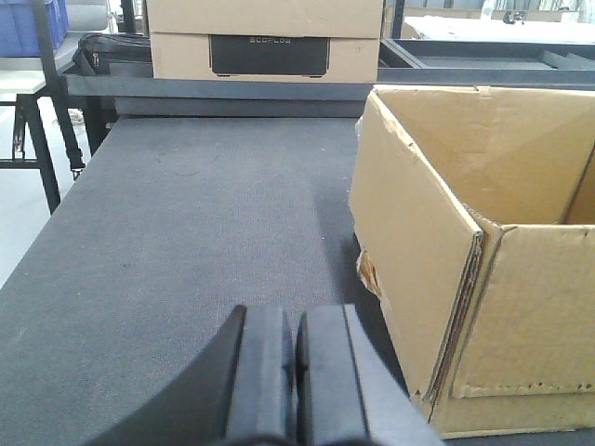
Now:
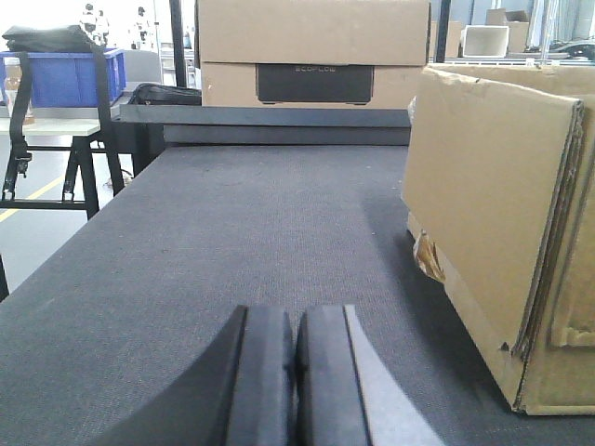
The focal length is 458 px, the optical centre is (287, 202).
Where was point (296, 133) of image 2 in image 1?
[252, 105]
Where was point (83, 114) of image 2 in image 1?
[25, 65]
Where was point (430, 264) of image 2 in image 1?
[370, 281]
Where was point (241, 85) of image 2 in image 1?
[194, 55]
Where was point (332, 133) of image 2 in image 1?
[288, 105]
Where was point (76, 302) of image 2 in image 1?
[48, 332]
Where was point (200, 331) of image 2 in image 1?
[165, 362]
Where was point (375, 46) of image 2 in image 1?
[330, 18]
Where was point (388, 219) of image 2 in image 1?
[336, 220]
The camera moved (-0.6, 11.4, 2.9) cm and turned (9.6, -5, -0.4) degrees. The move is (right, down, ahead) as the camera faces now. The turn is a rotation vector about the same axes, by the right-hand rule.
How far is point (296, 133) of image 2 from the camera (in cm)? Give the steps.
In image 1: (252, 105)
Lens distortion: small
With the camera's turn undone = (252, 105) rotated by (-9.6, 5, 0.4) degrees = (293, 183)
Shift in y = 183 - 133 = 50 px
Pixels from centre = 183 - 202 = -19 px
Depth = (focal length · move down - pixels from centre · move ahead) / shift = (458 · 11.4 - (-19) · 2.9) / 50 = (5221.2 - (-55.1)) / 50 = 5276.3 / 50 = 105.5 cm
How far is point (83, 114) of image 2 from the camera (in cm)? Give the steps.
In image 1: (25, 65)
Lens distortion: small
With the camera's turn undone = (25, 65) rotated by (-9.6, 5, 0.4) degrees = (84, 148)
Shift in y = 148 - 114 = 34 px
Pixels from centre = 148 - 202 = -54 px
Depth = (focal length · move down - pixels from centre · move ahead) / shift = (458 · 11.4 - (-54) · 2.9) / 34 = (5221.2 - (-156.6)) / 34 = 5377.8 / 34 = 158.2 cm
